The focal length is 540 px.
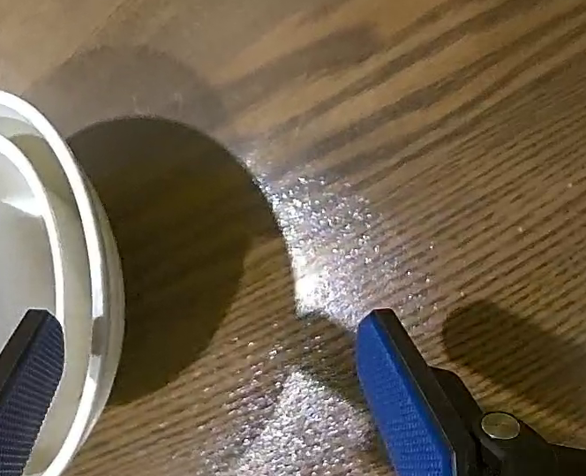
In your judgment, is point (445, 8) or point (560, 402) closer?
point (560, 402)

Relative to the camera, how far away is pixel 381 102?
0.167 meters

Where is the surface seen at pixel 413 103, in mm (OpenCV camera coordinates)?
(38, -41, 163)

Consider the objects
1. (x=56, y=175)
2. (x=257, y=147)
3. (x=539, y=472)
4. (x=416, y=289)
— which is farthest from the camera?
(x=257, y=147)

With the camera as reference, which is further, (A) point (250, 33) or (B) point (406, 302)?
(A) point (250, 33)

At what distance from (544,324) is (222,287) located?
0.336 ft

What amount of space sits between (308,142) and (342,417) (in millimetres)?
87

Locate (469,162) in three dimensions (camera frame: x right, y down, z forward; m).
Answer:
(0.053, -0.021, 0.156)

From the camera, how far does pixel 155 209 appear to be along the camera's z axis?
0.191m

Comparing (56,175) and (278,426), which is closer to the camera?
(56,175)

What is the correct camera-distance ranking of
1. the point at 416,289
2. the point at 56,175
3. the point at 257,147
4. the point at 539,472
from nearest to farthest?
the point at 539,472, the point at 56,175, the point at 416,289, the point at 257,147

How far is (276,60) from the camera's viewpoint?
181 millimetres

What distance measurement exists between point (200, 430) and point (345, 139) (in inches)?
4.23

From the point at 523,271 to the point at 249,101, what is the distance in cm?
10.6

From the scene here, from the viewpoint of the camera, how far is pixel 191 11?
196 millimetres

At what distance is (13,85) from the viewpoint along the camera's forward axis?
22.7 centimetres

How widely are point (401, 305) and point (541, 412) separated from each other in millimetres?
54

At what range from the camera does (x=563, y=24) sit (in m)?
0.148

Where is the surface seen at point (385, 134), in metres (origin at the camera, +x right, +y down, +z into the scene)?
(0.029, -0.031, 0.166)

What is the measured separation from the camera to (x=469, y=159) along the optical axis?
15.6 centimetres

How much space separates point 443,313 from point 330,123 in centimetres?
6.9

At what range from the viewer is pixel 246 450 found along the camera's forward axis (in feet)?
0.558

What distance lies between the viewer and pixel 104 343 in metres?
0.127
